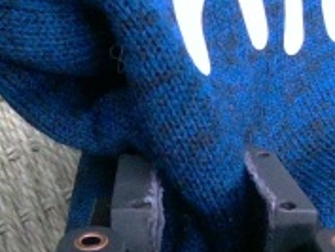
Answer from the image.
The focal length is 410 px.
the blue knit garment near [286, 103] depth (from camera) (cm): 11.3
range to the surface at [152, 27] (cm): 8.1
the surface at [48, 141] distance to camera (cm): 18.4
the surface at [210, 39] depth (from camera) (cm): 9.0
